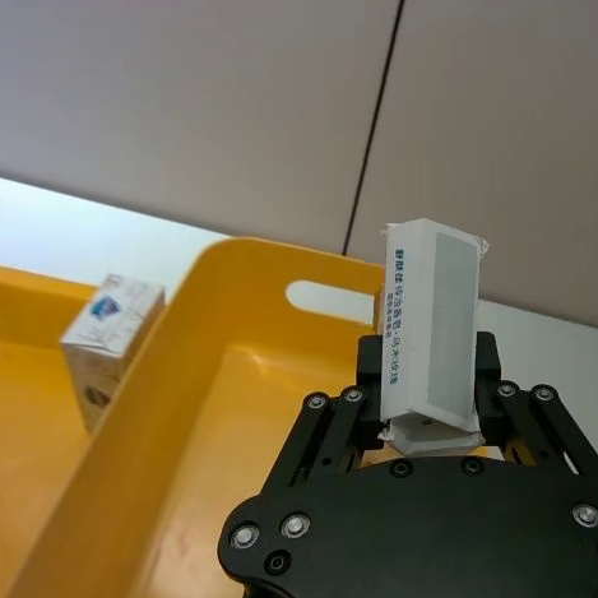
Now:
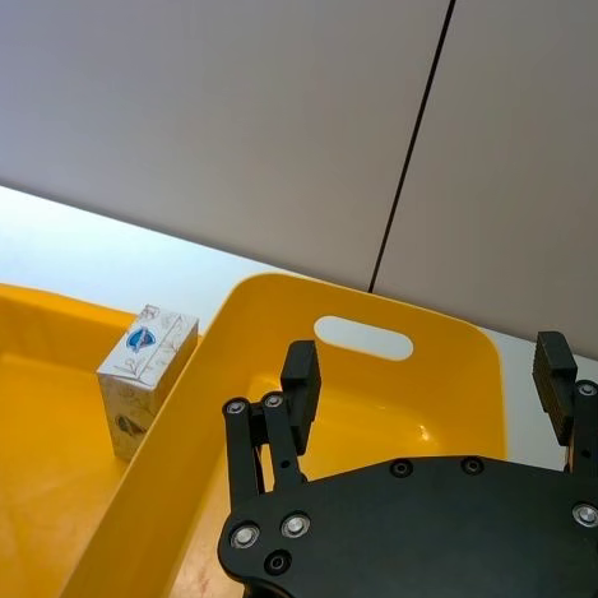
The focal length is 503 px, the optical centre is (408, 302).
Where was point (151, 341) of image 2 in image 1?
[116, 309]
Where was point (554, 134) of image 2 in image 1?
[520, 90]
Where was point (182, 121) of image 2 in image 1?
[138, 85]
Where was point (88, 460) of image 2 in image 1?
[58, 435]
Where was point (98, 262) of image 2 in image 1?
[58, 236]
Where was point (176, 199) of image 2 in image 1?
[137, 169]
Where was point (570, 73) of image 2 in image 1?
[535, 25]
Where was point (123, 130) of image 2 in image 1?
[74, 96]
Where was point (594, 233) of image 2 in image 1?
[563, 191]
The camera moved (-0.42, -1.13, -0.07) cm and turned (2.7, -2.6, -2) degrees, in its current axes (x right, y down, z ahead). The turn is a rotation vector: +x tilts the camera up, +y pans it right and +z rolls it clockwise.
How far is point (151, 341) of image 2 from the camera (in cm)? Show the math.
Match in image 1: (116, 309)
Lens distortion: small
Corrected for the turn = (116, 309) rotated by (-2.7, 2.6, 2) degrees = (145, 323)
Shift in y = 323 − 341 = -18 px
Pixels from centre = 323 − 302 = 21 px
Depth = (focal length × move down − pixels from centre × move ahead) / shift = (503 × (-1.13) − 21 × (-0.07)) / (-18) = (-568.39 − (-1.47)) / (-18) = -566.92 / (-18) = 31.5 cm
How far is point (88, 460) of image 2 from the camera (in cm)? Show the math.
Match in image 1: (58, 435)
Lens distortion: small
Corrected for the turn = (58, 435) rotated by (-2.7, 2.6, 2) degrees = (82, 444)
Shift in y = 444 − 460 = -16 px
Pixels from centre = 444 − 302 = 142 px
Depth = (focal length × move down − pixels from centre × move ahead) / shift = (503 × (-1.13) − 142 × (-0.07)) / (-16) = (-568.39 − (-9.94)) / (-16) = -558.45 / (-16) = 34.9 cm
